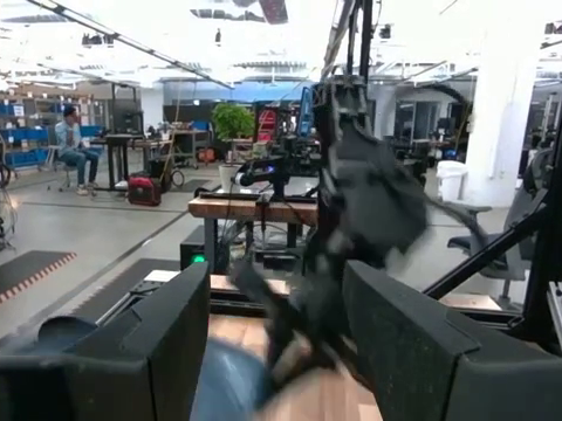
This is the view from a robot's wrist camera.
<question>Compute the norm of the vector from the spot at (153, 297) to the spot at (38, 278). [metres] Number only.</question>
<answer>3.28</answer>
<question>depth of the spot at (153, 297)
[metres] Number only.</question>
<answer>0.08</answer>
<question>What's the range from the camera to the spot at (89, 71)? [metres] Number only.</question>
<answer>5.25</answer>
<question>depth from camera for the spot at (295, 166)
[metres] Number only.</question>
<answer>1.86</answer>
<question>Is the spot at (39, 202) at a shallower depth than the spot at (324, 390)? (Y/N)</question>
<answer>N</answer>
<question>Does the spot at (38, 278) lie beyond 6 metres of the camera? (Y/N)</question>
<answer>N</answer>
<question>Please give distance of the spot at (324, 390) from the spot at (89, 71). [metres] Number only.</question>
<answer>5.95</answer>
